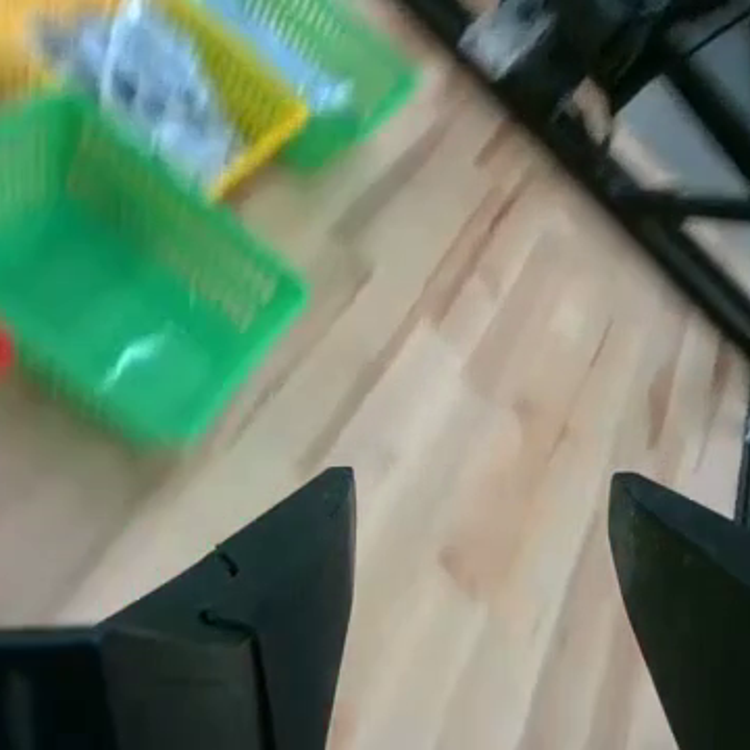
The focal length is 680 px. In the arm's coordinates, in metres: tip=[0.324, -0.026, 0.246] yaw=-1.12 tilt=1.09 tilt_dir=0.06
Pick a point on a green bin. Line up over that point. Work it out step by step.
Green bin: pixel (134, 288)
Going straight down, the gripper lands at: (102, 702)
Offset right in the picture ≈ -0.039 m, after correcting for the viewing angle (in raw pixels, the point is right of the landing spot)
Offset up in the picture ≈ 0.191 m
Picture right, in the arm's axes = (cos(yaw), sin(yaw)) = (cos(-1.12), sin(-1.12)) = (0.436, -0.900)
Picture up, in the arm's axes = (-sin(yaw), cos(yaw)) = (0.900, 0.436)
Move = offset right × picture right + offset up × picture up = -0.039 × (0.436, -0.900) + 0.191 × (0.900, 0.436) = (0.155, 0.118) m
New position = tip + move = (0.324, -0.026) + (0.155, 0.118) = (0.479, 0.092) m
Length of the move = √(0.155² + 0.118²) = 0.195 m
Lined up before the move (within 0.02 m)? 0.195 ≥ 0.02, so no
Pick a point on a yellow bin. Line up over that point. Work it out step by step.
Yellow bin: pixel (263, 105)
Going straight down, the gripper lands at: (102, 702)
Offset right in the picture ≈ -0.008 m, after correcting for the viewing angle (in raw pixels, the point is right of the landing spot)
Offset up in the picture ≈ 0.323 m
Picture right, in the arm's axes = (cos(yaw), sin(yaw)) = (cos(-1.12), sin(-1.12)) = (0.436, -0.900)
Picture up, in the arm's axes = (-sin(yaw), cos(yaw)) = (0.900, 0.436)
Move = offset right × picture right + offset up × picture up = -0.008 × (0.436, -0.900) + 0.323 × (0.900, 0.436) = (0.287, 0.148) m
New position = tip + move = (0.324, -0.026) + (0.287, 0.148) = (0.611, 0.122) m
Length of the move = √(0.287² + 0.148²) = 0.323 m
Lined up before the move (within 0.02 m)? 0.323 ≥ 0.02, so no
